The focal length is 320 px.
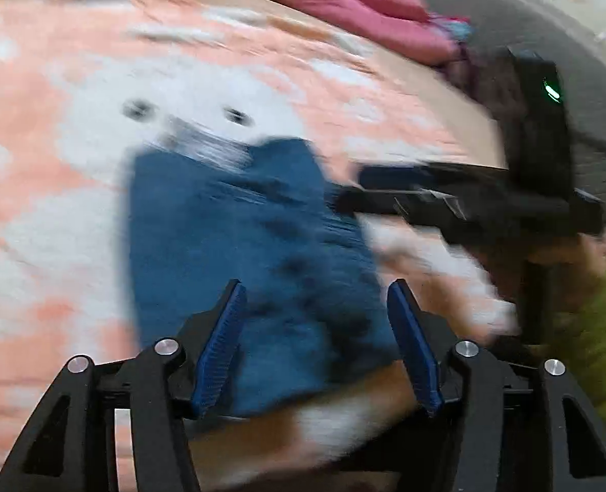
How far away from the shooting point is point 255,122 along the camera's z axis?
0.338 meters

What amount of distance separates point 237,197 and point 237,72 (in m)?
0.270

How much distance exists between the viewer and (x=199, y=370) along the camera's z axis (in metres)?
0.074

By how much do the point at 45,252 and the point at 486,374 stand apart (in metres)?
0.235

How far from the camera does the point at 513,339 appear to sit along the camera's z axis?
0.304 metres

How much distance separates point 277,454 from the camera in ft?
0.551

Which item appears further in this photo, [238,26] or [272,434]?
[238,26]

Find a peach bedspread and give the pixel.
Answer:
(9, 191)

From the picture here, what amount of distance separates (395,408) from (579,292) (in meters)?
0.165

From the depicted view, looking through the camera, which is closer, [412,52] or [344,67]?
[344,67]

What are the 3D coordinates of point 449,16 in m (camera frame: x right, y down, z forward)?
(0.834, -1.280, 1.292)

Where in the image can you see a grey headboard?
(596, 89)

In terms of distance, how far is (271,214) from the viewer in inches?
8.75

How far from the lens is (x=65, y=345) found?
139mm

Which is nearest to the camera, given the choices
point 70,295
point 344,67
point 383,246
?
point 70,295

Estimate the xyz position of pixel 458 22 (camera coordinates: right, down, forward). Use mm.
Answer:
(834, -1174, 1220)

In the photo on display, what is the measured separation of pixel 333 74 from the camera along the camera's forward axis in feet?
1.659

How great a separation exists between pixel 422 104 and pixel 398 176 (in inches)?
19.91

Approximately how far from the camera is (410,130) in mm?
490
